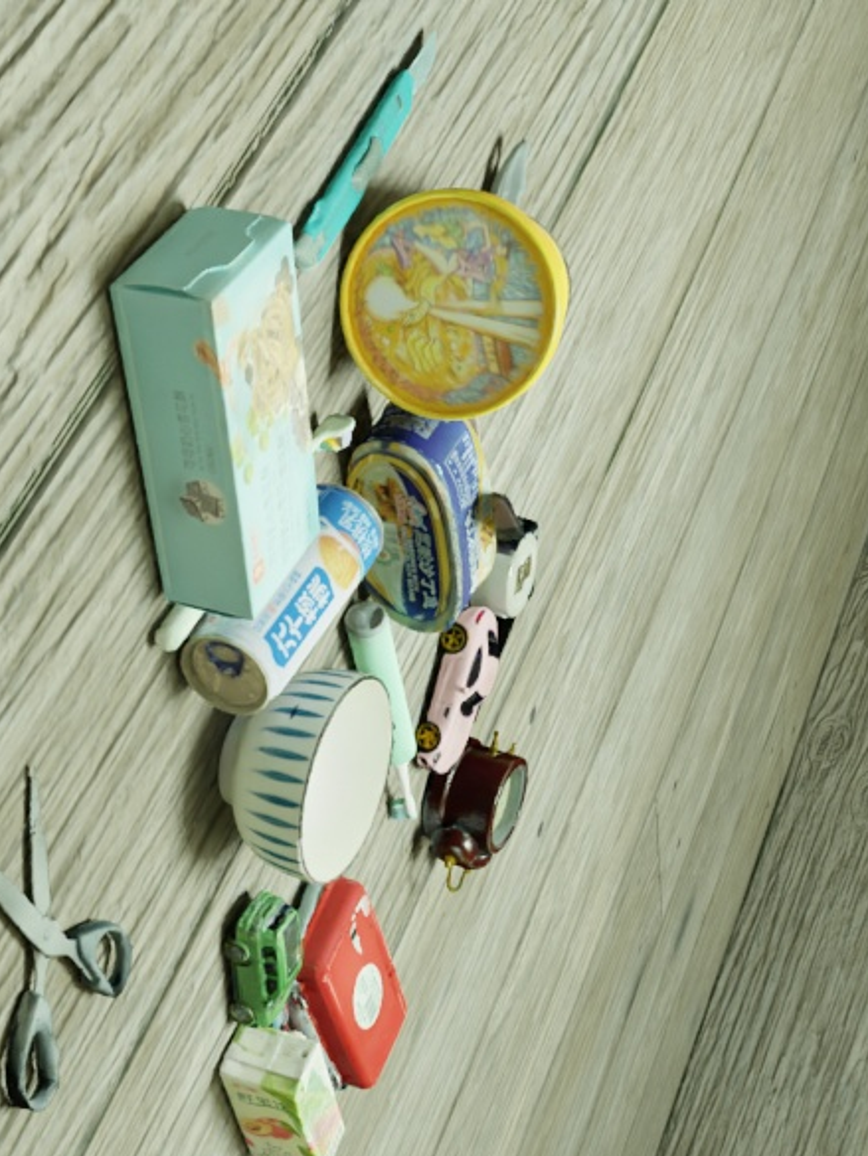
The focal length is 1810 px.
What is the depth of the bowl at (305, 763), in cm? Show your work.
Edge pixels: (313, 670), (313, 883)
Actual size across the line of sight: about 11.5 cm
Size in pixels = 883 - 670 = 213 px
Depth = focal length * actual size / size in pixels = 1810 * 11.5 / 213 = 97.7 cm
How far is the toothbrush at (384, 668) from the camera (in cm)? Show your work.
Edge pixels: (360, 600), (413, 819)
Actual size across the line of sight: about 14.5 cm
Size in pixels = sqrt((413 - 360)^2 + (819 - 600)^2) = 225 px
Depth = focal length * actual size / size in pixels = 1810 * 14.5 / 225 = 116.6 cm
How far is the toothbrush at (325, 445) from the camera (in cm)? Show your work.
Edge pixels: (349, 417), (161, 649)
Actual size across the line of sight: about 15.1 cm
Size in pixels = sqrt((349 - 161)^2 + (649 - 417)^2) = 299 px
Depth = focal length * actual size / size in pixels = 1810 * 15.1 / 299 = 91.4 cm
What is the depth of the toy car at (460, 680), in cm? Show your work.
Edge pixels: (480, 606), (438, 775)
Actual size across the line of sight: about 12.3 cm
Size in pixels = sqrt((480 - 438)^2 + (775 - 606)^2) = 174 px
Depth = focal length * actual size / size in pixels = 1810 * 12.3 / 174 = 127.9 cm
